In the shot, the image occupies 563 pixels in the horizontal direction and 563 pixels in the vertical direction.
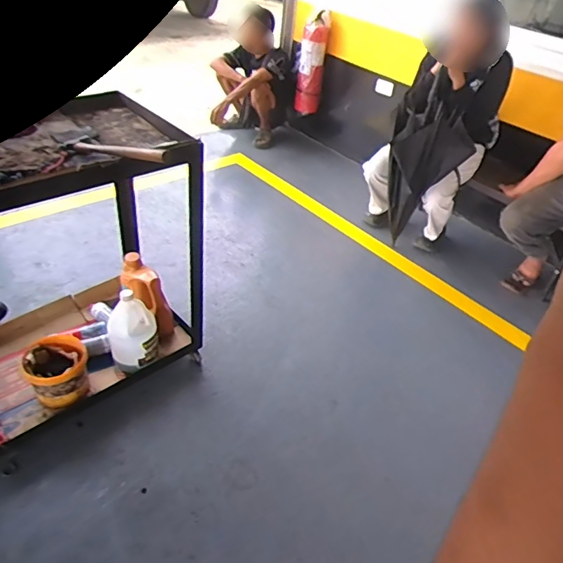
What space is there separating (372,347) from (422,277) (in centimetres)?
53.5

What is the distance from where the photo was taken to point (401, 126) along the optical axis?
77.53 inches

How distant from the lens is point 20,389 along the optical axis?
139.6cm

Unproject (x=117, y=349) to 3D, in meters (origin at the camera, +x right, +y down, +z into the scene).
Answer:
(-0.495, 0.204, 1.455)

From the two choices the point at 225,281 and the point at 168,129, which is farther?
the point at 225,281

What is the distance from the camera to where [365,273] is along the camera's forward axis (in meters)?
2.126

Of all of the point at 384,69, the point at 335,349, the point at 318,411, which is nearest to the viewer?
the point at 318,411

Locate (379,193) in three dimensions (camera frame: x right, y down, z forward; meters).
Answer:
(0.464, -0.418, 2.294)

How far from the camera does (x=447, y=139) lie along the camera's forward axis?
1.956 m

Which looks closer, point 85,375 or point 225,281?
point 85,375

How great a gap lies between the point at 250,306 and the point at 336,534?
2.875 ft

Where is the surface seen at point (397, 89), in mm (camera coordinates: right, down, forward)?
(628, -1042, 2616)

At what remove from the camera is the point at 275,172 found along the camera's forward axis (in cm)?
272.3

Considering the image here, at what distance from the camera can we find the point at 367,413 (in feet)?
5.314

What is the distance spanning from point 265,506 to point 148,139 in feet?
3.391

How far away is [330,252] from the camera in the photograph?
223.3 centimetres

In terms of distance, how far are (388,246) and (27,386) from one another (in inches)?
63.69

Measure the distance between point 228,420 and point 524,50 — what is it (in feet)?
6.312

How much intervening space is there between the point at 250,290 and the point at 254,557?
1029 mm

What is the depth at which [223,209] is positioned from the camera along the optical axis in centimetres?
245.3

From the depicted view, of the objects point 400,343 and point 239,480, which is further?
point 400,343

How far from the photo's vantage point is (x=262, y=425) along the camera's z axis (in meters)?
1.484

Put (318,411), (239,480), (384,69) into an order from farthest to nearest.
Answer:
(384,69) → (318,411) → (239,480)
